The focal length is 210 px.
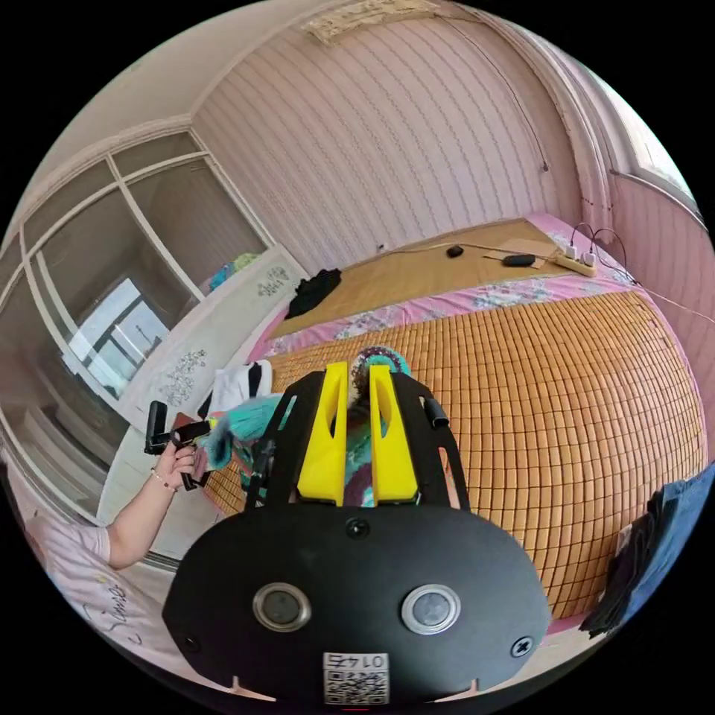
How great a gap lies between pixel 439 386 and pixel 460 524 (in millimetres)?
599

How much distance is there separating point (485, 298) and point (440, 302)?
19.9 cm

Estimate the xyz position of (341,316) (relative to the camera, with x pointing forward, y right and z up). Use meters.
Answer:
(1.233, -0.109, 0.286)

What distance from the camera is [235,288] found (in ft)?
4.894

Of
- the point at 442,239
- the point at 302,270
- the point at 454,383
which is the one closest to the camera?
the point at 454,383

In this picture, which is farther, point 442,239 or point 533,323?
point 442,239

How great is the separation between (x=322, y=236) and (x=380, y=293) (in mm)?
1101

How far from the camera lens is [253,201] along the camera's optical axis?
1.608 m

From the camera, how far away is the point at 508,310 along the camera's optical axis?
64.4cm

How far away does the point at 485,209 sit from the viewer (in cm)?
118.6

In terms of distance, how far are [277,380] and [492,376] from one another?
1001 mm

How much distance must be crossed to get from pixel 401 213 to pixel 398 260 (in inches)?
18.33

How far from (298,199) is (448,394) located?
2054mm

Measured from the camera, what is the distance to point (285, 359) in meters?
1.216

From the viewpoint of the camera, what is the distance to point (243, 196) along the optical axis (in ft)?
5.177

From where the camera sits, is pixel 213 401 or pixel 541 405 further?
pixel 213 401

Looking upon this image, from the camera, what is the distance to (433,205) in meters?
1.318

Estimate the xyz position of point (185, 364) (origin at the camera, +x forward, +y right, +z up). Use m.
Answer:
(1.140, -1.185, 0.001)

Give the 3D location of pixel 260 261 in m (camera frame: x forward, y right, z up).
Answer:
(1.686, -0.924, 0.961)

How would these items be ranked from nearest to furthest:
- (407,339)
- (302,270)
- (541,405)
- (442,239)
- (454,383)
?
(541,405) → (454,383) → (407,339) → (442,239) → (302,270)

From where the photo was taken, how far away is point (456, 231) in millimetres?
1383

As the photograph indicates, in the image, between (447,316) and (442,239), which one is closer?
(447,316)

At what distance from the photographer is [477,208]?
120.7cm
